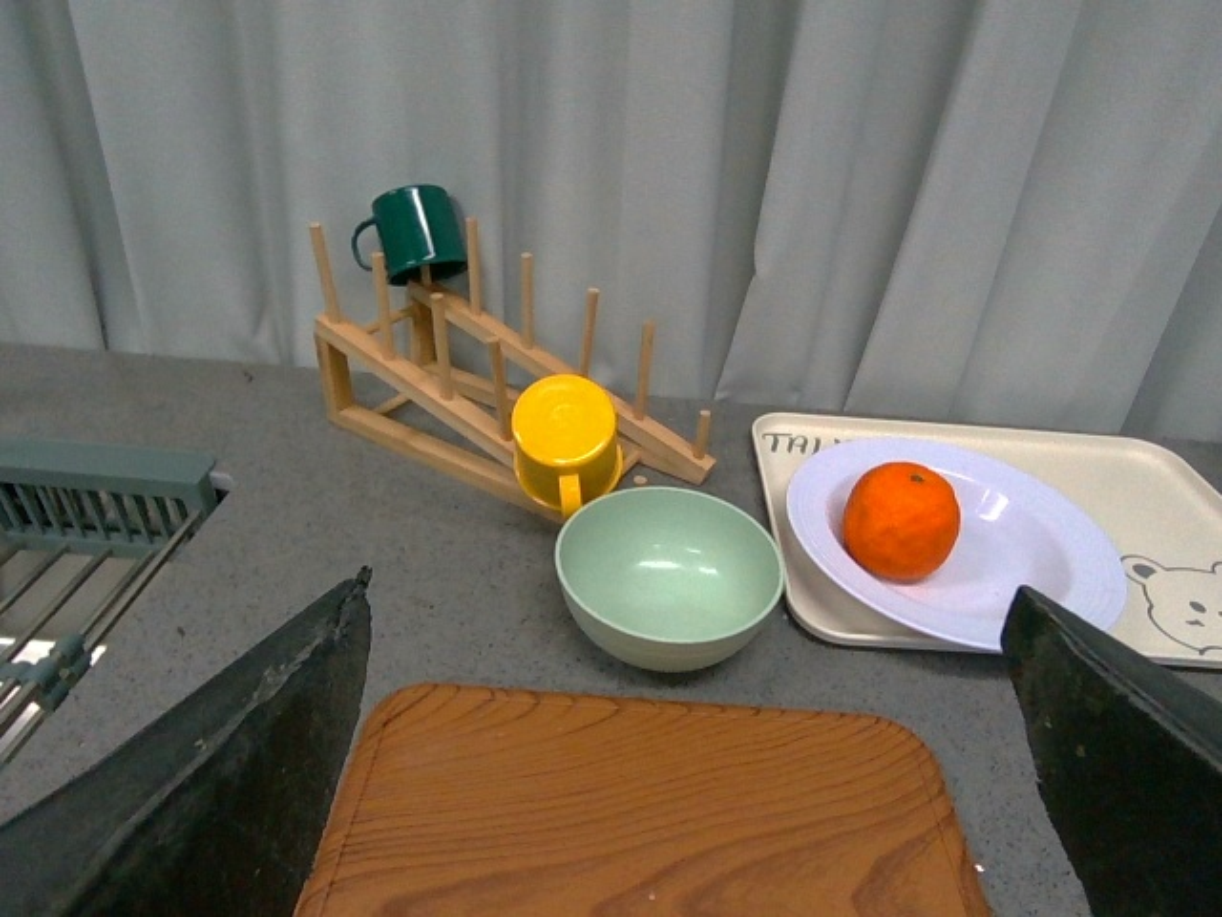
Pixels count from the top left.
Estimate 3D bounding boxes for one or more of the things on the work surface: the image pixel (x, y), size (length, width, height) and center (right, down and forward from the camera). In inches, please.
- green bowl: [673, 579]; [5.3, 5.3, 2.2]; [1.4, 3.3, 18.6] in

